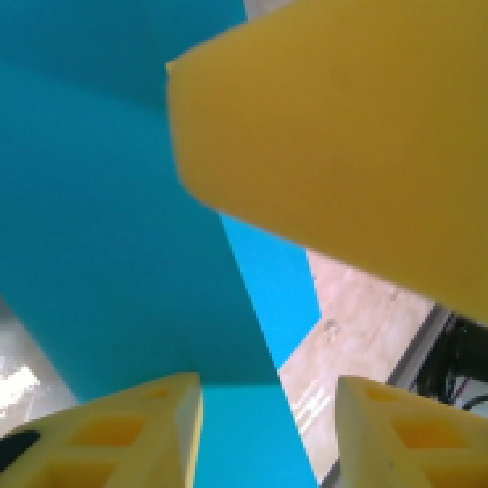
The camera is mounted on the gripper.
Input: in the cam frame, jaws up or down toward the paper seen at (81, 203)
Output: up
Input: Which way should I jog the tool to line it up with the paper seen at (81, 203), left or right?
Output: left
